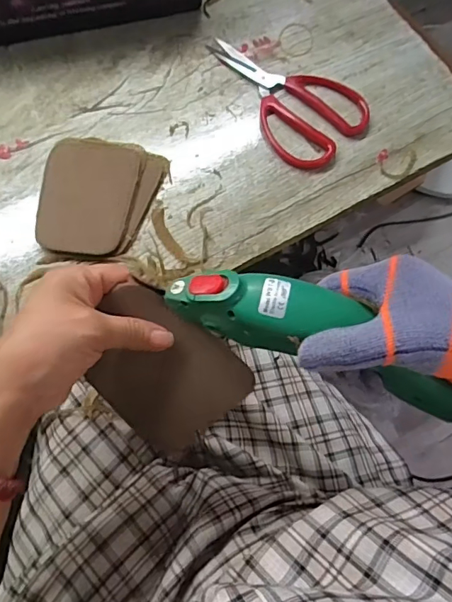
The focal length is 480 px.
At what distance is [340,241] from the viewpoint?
1059 mm

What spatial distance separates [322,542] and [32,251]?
0.34 metres

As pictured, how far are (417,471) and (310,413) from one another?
2.005ft

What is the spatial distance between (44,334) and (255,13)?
18.63 inches

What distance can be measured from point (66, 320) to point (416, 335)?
0.633ft

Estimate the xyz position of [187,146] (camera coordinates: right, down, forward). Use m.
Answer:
(-0.039, -0.157, 0.484)

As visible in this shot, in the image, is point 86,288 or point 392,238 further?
point 392,238

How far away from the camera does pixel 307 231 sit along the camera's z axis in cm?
46.1

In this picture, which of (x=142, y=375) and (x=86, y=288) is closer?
(x=86, y=288)

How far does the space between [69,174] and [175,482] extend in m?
0.30

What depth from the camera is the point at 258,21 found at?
21.55 inches

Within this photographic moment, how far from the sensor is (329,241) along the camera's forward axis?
3.485 ft

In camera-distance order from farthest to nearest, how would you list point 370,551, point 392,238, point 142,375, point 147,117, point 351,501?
point 392,238, point 147,117, point 142,375, point 351,501, point 370,551

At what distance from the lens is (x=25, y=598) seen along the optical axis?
0.34 m

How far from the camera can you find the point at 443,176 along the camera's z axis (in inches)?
44.77

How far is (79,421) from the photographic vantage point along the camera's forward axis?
39.3 cm

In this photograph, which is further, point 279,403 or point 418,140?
point 418,140

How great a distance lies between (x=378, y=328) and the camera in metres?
0.26

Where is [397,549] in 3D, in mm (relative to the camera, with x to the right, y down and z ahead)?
(87, 127, 242)

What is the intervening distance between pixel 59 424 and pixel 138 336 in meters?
0.15

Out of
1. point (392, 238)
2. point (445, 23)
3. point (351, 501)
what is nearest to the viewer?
point (351, 501)

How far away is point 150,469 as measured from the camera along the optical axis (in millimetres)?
394

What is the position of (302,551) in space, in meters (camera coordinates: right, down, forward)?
(0.043, 0.142, 0.270)
